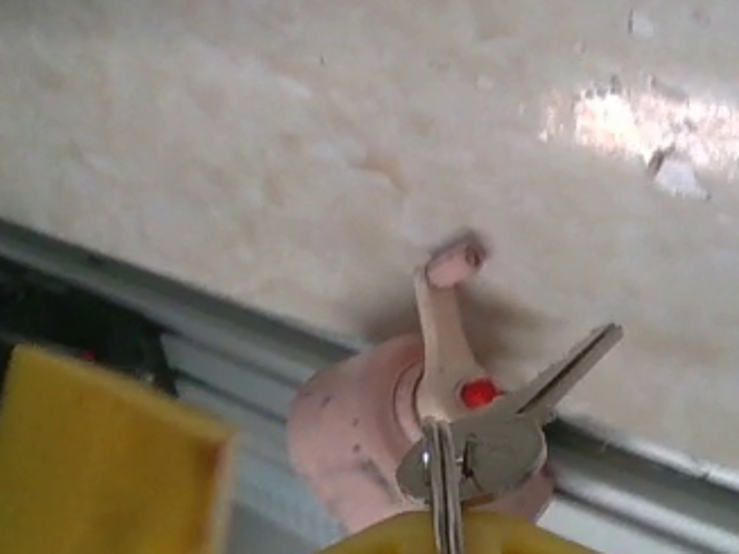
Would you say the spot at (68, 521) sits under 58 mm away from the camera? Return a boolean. False
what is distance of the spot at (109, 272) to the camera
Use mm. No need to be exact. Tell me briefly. Approximately 496 mm.
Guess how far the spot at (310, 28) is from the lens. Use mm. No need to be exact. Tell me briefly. Estimated at 297 mm.
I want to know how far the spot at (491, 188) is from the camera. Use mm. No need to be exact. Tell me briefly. About 281 mm.
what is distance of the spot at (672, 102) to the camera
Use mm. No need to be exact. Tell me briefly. Roughly 225 mm.
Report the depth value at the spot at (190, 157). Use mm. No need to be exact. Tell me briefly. 381 mm or so.
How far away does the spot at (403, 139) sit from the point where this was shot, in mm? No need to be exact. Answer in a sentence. The depth is 295 mm.
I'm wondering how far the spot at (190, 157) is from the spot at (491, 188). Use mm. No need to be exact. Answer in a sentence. I'd say 154 mm.
